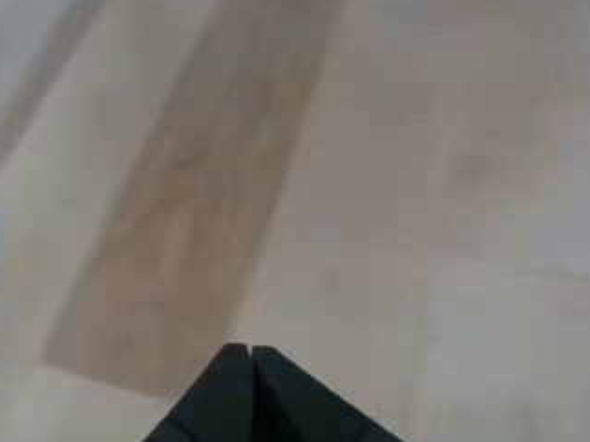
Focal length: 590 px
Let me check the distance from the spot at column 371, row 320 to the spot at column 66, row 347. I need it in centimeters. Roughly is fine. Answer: Around 7 centimeters, point to point.
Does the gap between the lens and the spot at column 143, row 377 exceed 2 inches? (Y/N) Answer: Y.
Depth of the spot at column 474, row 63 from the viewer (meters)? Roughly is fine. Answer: Its depth is about 0.19 meters.
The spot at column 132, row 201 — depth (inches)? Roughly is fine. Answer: It's 7 inches away.
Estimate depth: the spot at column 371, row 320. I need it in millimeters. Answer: Approximately 142 millimeters.
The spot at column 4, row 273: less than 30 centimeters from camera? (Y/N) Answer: Y.
